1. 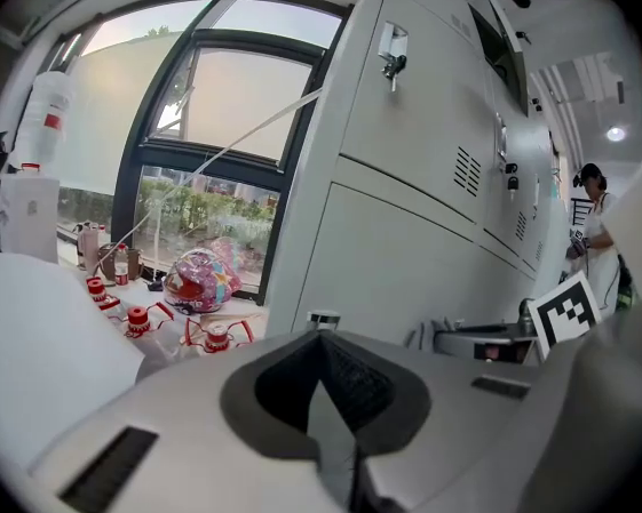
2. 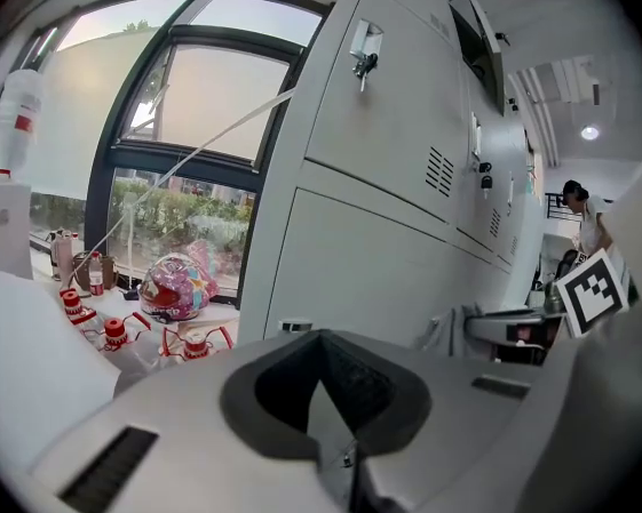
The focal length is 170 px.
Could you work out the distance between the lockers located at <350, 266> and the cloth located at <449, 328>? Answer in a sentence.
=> The 3D distance between the lockers located at <350, 266> and the cloth located at <449, 328> comes to 16.9 cm.
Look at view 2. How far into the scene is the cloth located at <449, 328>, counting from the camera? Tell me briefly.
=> The cloth located at <449, 328> sits 20.2 cm from the camera.
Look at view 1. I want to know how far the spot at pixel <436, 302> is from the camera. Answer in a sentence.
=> Along the camera's viewing axis, the spot at pixel <436, 302> is 24.4 cm out.
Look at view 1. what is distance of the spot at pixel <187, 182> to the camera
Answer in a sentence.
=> The spot at pixel <187, 182> has a depth from the camera of 47.0 cm.
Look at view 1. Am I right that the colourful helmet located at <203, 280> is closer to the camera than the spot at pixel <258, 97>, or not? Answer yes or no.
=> yes
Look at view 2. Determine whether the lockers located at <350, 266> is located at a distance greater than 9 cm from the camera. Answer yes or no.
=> yes
